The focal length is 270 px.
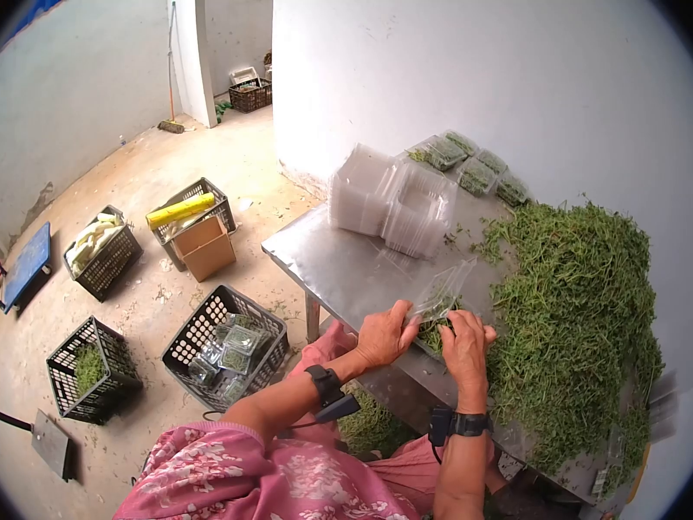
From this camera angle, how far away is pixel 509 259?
0.615 m

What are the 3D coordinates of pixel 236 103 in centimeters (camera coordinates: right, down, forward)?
(-119.9, -172.8, 237.4)

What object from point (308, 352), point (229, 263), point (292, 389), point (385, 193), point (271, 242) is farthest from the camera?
point (229, 263)

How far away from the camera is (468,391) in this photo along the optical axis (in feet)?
1.090

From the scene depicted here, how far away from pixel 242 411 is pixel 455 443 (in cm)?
31.8

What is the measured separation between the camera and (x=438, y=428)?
0.332m

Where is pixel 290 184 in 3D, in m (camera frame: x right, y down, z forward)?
(-0.402, -0.547, 1.852)

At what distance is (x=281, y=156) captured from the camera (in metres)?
1.729

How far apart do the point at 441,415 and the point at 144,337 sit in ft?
4.815

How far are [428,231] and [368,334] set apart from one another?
0.215 meters

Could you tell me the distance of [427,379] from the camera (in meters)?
0.421

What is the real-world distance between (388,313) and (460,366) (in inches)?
5.60

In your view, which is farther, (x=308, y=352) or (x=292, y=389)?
(x=308, y=352)

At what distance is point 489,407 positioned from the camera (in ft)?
1.265

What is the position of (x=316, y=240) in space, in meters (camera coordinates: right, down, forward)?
(-0.061, -0.041, 0.551)

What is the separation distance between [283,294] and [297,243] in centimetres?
86.9

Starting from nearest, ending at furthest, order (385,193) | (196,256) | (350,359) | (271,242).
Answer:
1. (350,359)
2. (385,193)
3. (271,242)
4. (196,256)

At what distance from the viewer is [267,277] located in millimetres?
1389

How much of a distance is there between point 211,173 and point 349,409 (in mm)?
2050

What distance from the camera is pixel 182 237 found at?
1.203 metres

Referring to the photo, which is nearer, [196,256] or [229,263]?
[196,256]

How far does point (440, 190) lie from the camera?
1.716ft
